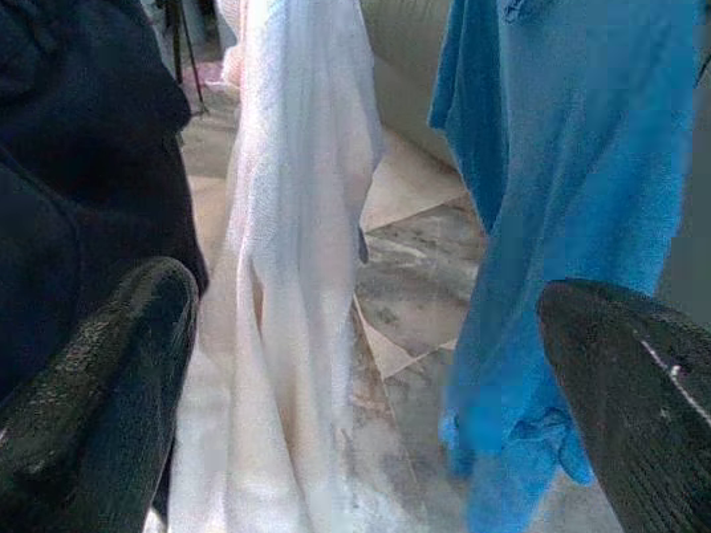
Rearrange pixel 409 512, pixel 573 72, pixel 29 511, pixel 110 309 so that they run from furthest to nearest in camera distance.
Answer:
pixel 409 512 > pixel 573 72 > pixel 110 309 > pixel 29 511

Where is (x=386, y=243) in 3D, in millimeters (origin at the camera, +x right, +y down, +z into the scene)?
(60, -46, 1059)

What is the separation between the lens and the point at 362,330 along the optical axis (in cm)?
92.9

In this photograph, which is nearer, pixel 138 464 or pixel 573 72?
pixel 138 464

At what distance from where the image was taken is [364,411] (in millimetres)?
833

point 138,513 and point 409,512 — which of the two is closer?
point 138,513

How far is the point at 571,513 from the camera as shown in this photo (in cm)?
73.4

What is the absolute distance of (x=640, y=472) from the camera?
71mm

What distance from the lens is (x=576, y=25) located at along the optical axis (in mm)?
331

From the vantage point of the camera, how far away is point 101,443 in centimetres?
6.2

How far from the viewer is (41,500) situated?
0.054 meters

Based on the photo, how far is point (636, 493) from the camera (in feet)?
0.235

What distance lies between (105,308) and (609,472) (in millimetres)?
76

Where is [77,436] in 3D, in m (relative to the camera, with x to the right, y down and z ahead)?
(-0.031, 0.019, 0.058)

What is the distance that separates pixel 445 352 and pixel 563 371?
82.6 centimetres

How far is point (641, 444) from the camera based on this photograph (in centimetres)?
7.1

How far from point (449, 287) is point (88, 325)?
942mm

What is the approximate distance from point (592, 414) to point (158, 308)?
0.224ft

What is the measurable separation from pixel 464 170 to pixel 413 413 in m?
0.446

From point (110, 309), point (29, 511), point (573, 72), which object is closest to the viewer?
point (29, 511)

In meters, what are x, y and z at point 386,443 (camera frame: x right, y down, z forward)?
(0.045, 0.261, 0.799)

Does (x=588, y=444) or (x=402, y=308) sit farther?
(x=402, y=308)

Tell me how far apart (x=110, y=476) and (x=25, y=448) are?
0.012 metres
